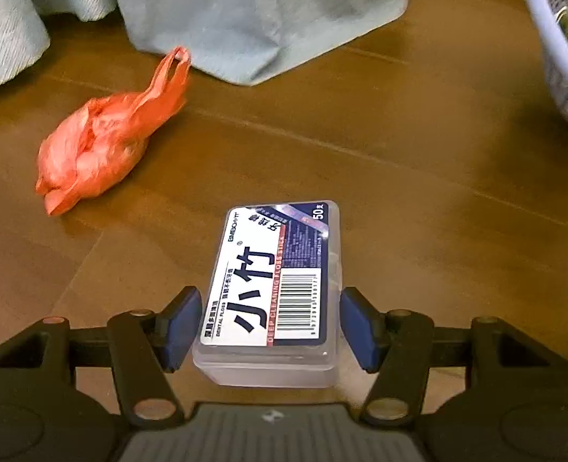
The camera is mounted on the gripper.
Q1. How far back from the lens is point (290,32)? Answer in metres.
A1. 0.357 m

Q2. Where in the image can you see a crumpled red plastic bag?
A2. (102,135)

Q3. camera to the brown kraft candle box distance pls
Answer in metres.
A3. No brown kraft candle box in view, so I can't say.

